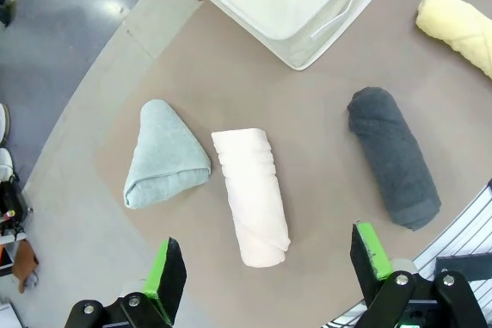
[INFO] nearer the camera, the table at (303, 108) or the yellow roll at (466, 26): yellow roll
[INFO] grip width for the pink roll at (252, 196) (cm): 8
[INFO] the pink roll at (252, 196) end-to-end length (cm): 22
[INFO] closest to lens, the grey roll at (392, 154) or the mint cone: grey roll
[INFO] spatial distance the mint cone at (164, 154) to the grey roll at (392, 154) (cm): 33
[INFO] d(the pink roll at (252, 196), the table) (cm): 17
